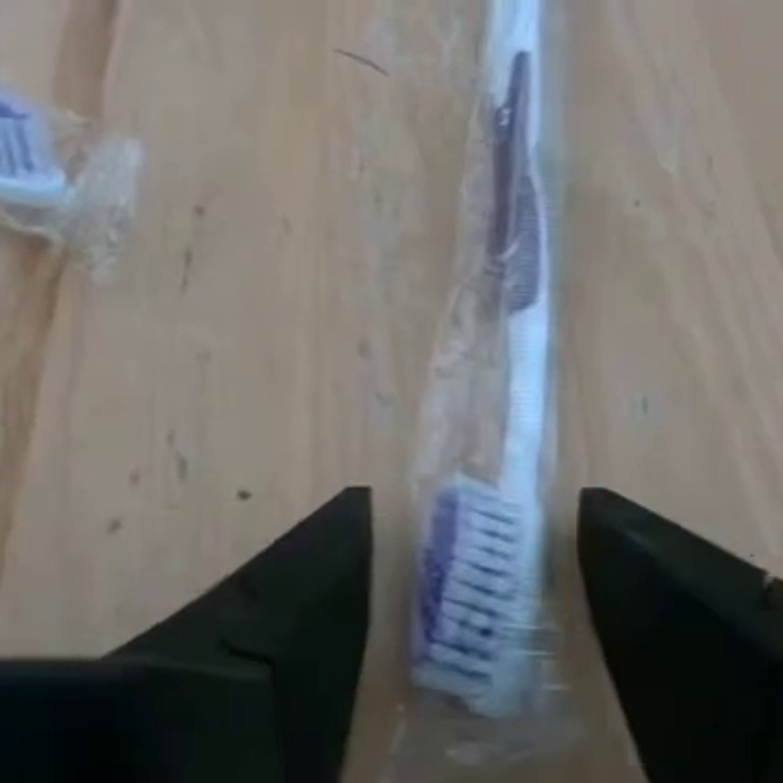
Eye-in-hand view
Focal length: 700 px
The picture puts the blue-bristled toothbrush @ (486, 529) at a depth of 11 cm.
